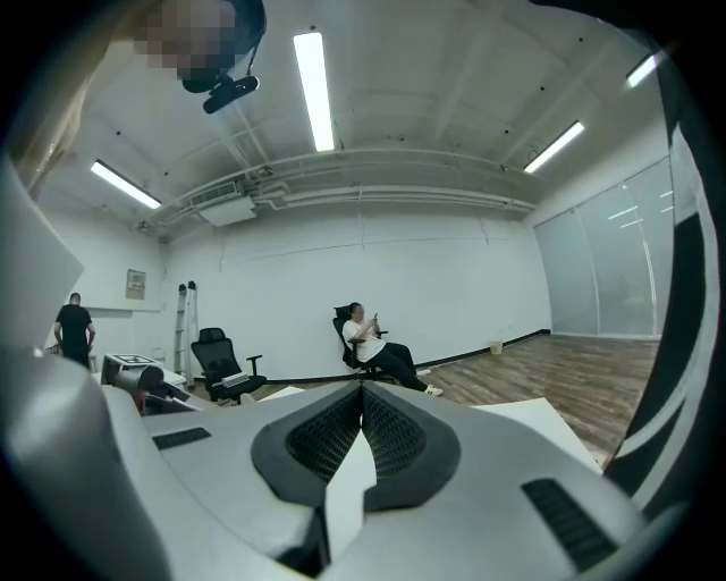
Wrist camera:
> distance from camera to pixel 494,352? A rough figure will do.
8 ft
> Is pixel 307,157 set back farther from the camera than pixel 377,168? Write 1 for yes and 0 for no.
0
> distance from camera to pixel 254,156? A rough figure will do.
6 ft
> How far into the scene is pixel 326,343, counting from the camera? A rough figure will do.
8 ft
> What's the distance to pixel 499,304 from the camera position? A rough figure will do.
9 ft
